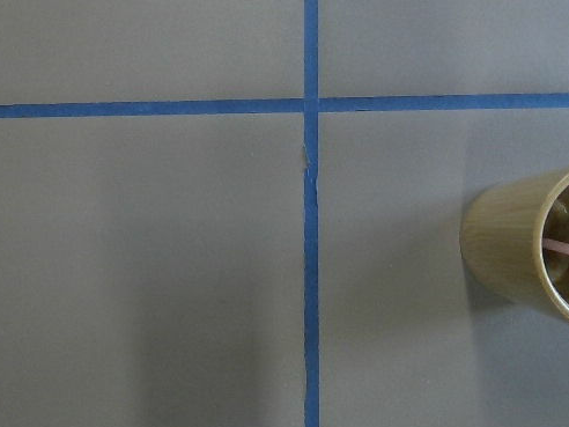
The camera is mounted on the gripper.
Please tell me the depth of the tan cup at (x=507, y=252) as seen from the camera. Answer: About 28 cm
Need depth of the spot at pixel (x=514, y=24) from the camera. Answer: About 37 cm
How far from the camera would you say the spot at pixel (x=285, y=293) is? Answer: About 38 cm
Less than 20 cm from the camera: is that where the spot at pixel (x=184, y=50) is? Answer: No
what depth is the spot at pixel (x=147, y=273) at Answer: About 38 cm
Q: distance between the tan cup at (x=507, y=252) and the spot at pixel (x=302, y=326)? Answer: About 15 cm
